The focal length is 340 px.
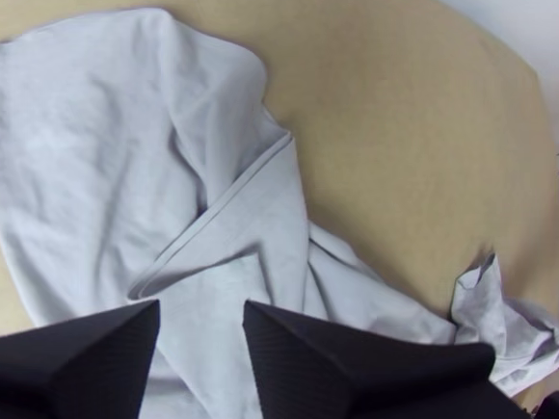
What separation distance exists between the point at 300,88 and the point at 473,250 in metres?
0.273

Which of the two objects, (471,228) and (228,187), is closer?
(228,187)

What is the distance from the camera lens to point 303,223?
23.9 cm

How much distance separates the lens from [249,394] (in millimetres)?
219

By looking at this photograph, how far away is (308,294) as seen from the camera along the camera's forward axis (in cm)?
24.2

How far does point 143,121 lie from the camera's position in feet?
0.633

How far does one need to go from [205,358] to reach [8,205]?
0.542ft

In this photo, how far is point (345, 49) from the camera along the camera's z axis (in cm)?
27.8

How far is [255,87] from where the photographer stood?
0.230 meters

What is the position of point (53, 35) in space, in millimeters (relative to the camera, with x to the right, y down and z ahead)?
(-149, -127, 170)

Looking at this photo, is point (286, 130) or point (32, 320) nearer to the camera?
point (32, 320)

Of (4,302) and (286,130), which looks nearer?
(4,302)

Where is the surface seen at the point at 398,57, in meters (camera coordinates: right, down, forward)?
(0.133, -0.157, 0.310)

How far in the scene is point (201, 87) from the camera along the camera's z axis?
0.210 metres

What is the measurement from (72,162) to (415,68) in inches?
13.33

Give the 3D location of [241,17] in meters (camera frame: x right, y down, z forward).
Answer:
(-0.023, -0.154, 0.236)

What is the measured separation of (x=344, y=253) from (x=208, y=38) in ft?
0.621

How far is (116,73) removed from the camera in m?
0.185

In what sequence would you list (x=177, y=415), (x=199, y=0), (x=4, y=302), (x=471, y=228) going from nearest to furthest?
(x=4, y=302)
(x=177, y=415)
(x=199, y=0)
(x=471, y=228)

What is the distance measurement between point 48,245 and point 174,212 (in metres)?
0.082

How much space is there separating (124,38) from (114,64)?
0.023 metres

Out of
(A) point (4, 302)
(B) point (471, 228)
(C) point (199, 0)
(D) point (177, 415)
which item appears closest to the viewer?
(A) point (4, 302)

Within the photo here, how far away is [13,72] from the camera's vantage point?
0.517 ft
